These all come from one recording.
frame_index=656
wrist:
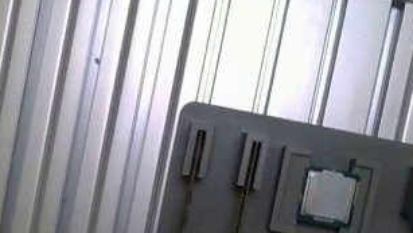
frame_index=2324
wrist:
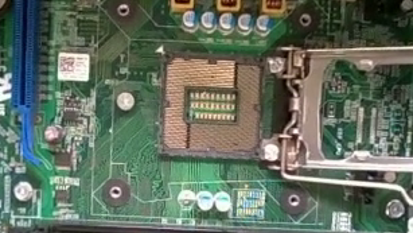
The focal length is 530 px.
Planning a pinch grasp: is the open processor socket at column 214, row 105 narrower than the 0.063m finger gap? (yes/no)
yes
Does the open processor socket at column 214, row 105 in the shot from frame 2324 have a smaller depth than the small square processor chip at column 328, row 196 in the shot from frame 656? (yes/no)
yes
